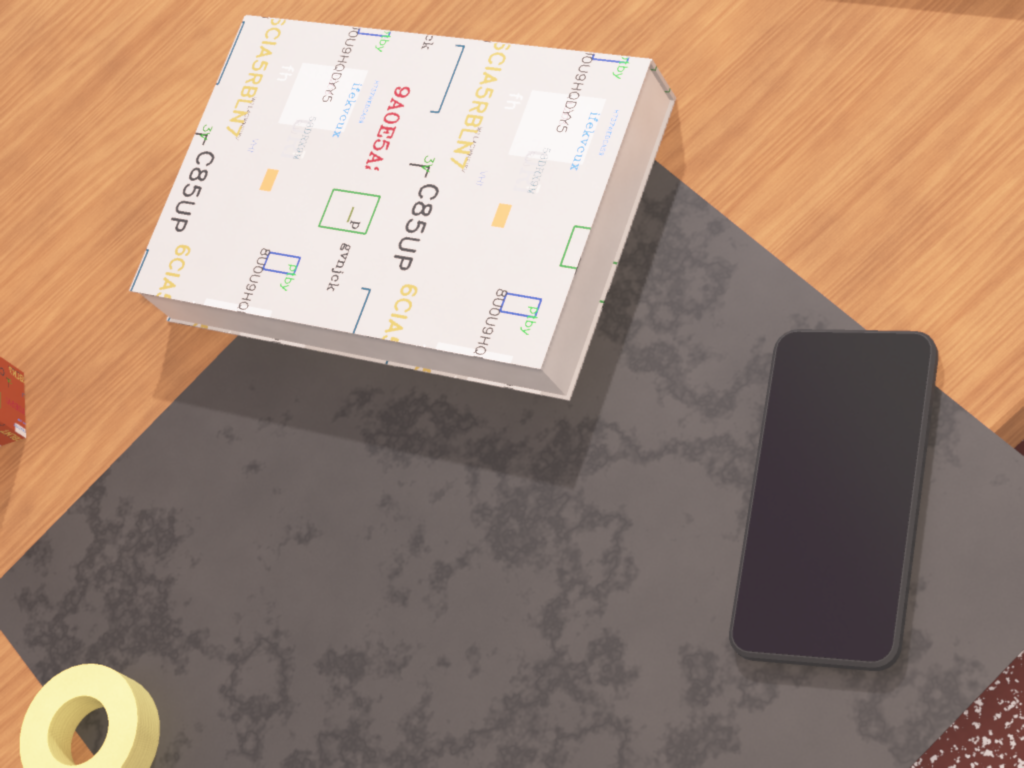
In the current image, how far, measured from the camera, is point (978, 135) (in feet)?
2.974

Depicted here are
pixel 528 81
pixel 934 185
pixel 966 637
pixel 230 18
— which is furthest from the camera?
pixel 230 18

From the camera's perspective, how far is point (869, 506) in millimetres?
849

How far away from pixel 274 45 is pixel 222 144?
57mm

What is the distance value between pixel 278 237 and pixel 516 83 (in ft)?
0.435

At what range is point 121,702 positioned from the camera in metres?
0.936

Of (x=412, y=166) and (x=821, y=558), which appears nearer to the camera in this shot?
(x=821, y=558)

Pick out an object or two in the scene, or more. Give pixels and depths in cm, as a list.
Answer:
- book (410, 199): 96.5 cm
- phone (835, 499): 85.6 cm

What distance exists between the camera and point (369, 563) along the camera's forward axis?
0.938 m

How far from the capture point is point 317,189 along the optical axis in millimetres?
988

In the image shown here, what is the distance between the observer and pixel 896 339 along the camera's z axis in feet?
2.866

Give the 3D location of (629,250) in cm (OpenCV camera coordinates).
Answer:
(5.3, -6.0, 95.1)

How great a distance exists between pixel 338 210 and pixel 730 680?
0.291m

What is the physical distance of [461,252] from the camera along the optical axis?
942 millimetres

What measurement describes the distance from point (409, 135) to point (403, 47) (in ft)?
0.164

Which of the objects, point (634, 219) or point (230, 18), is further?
point (230, 18)

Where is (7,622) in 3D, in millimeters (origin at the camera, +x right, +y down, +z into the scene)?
(-240, 114, 1002)

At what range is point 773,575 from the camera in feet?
2.798
